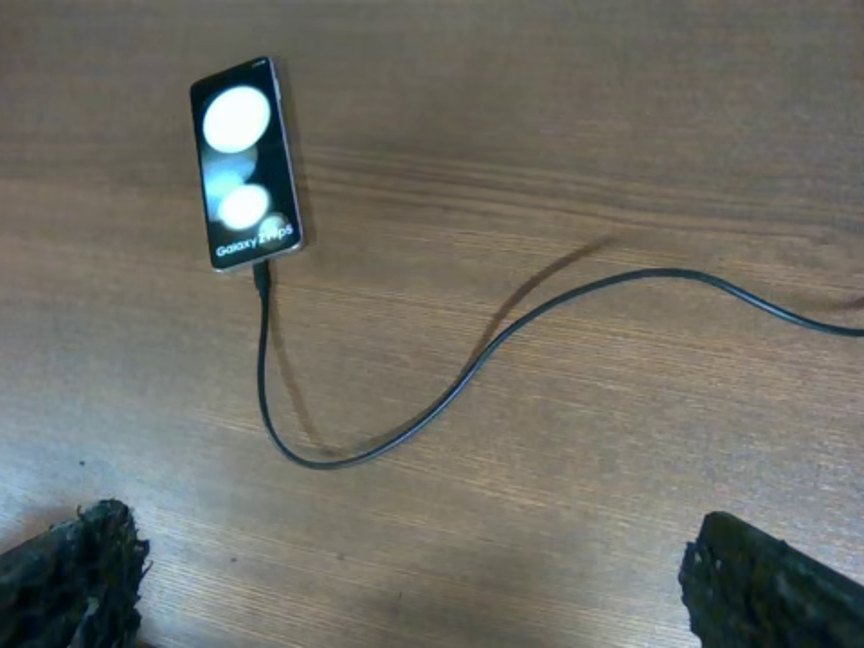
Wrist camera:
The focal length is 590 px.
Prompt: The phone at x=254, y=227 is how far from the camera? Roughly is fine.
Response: 0.42 metres

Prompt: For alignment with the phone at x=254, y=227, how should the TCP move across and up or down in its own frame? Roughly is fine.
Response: Left by 0.12 metres, down by 0.04 metres

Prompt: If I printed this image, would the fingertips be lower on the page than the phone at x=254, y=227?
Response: Yes

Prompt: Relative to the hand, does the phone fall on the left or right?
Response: Left

